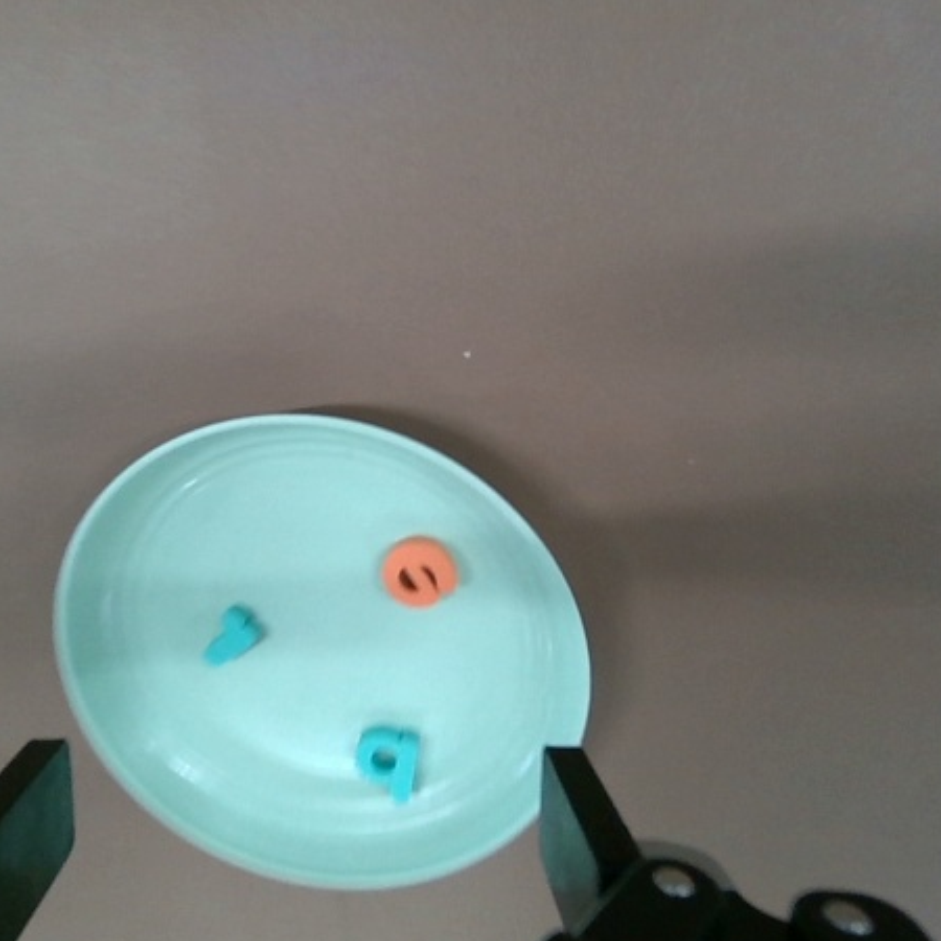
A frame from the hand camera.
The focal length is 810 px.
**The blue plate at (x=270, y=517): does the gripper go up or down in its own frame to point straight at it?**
up

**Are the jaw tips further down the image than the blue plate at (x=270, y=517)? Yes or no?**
yes

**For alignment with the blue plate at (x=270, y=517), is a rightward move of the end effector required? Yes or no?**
no

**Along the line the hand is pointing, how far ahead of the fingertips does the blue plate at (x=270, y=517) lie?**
14.2 cm

